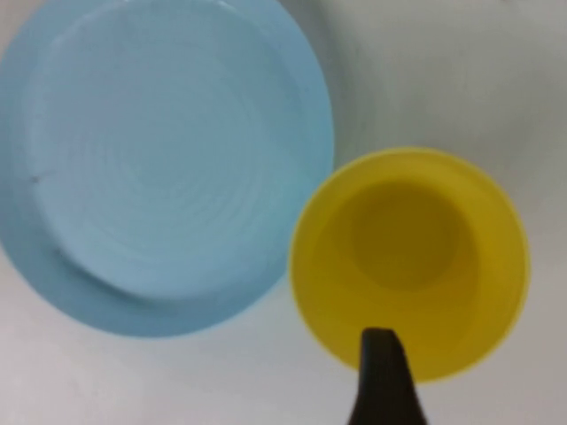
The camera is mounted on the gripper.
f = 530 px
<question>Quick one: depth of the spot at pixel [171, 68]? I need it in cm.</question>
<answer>Approx. 29.5 centimetres</answer>
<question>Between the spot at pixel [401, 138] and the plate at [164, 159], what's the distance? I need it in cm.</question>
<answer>Approx. 12.9 centimetres</answer>
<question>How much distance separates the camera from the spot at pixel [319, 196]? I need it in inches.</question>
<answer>Approx. 8.3 inches</answer>
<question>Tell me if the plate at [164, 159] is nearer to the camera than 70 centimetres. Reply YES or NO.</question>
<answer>YES</answer>
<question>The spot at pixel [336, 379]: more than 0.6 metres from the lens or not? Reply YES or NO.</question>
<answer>NO</answer>
